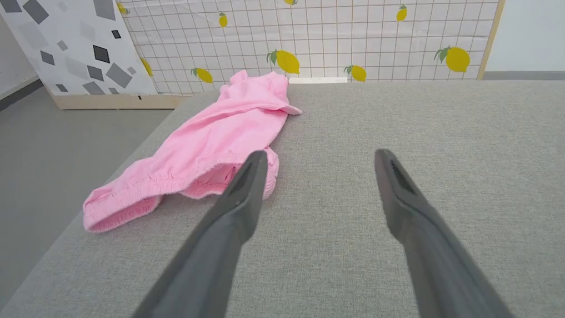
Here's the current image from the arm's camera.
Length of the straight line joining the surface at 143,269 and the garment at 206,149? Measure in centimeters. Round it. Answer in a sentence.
distance from the surface at 143,269 to the garment at 206,149 is roughly 12 cm
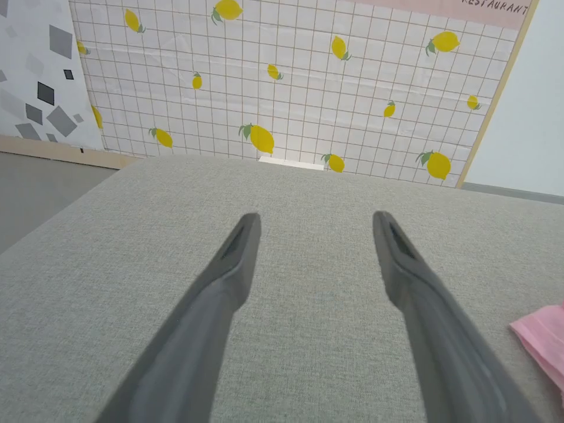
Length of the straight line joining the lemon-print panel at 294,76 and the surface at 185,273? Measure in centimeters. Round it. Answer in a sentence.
distance from the lemon-print panel at 294,76 to the surface at 185,273 is roughly 73 cm
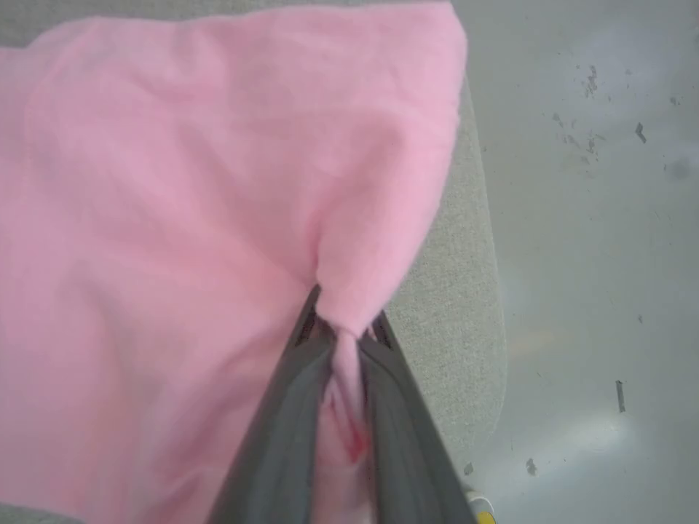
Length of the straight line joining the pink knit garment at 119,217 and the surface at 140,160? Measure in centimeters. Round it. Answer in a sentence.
distance from the pink knit garment at 119,217 to the surface at 140,160 is roughly 2 cm
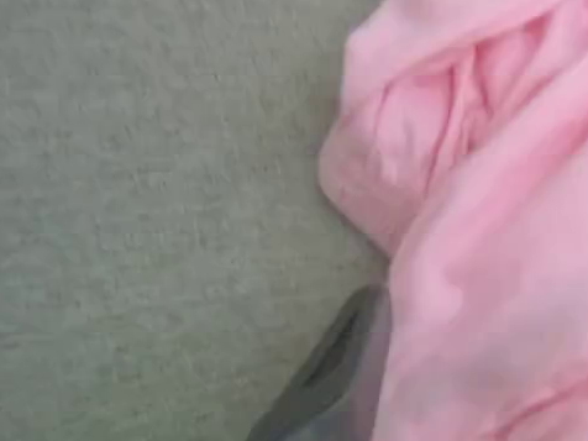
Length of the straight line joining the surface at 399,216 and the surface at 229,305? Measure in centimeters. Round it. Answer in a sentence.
distance from the surface at 399,216 to the surface at 229,305 is roughly 4 cm
